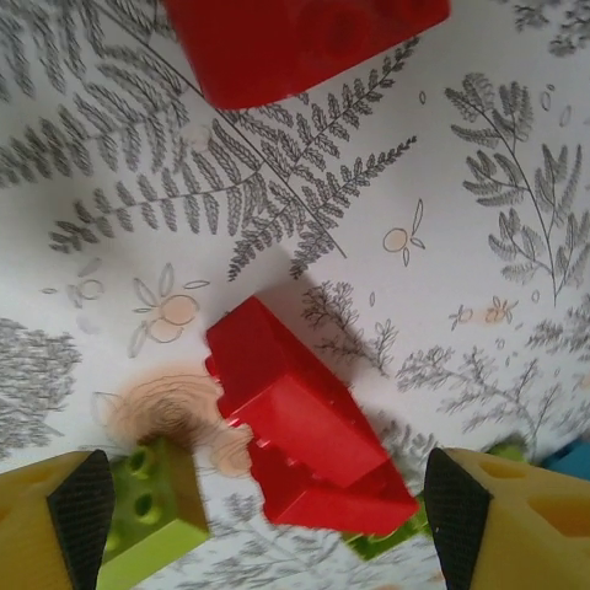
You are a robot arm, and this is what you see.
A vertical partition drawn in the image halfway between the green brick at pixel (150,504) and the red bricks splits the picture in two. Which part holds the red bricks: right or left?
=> Right.
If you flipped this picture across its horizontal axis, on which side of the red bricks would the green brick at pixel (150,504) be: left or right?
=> Left.
